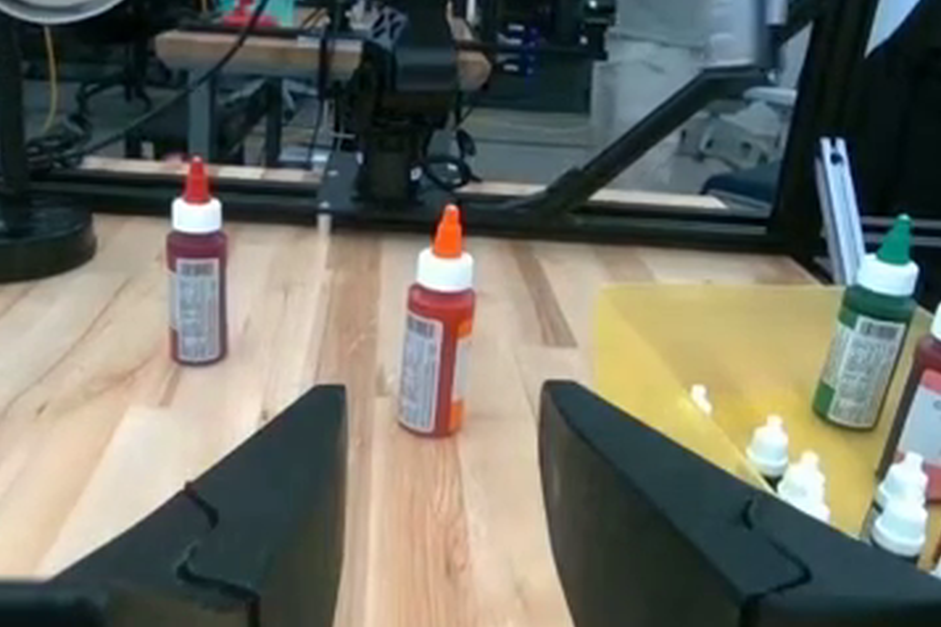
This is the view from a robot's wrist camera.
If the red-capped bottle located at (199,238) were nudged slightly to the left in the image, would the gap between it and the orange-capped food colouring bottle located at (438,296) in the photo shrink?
no
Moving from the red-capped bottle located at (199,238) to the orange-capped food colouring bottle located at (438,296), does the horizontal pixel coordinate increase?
yes
